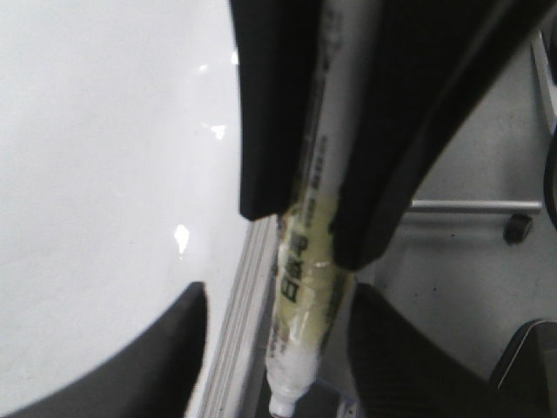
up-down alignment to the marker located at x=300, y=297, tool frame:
up by 1.3 centimeters
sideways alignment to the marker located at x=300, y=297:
right by 0.5 centimeters
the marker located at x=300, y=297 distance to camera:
10.0 centimeters
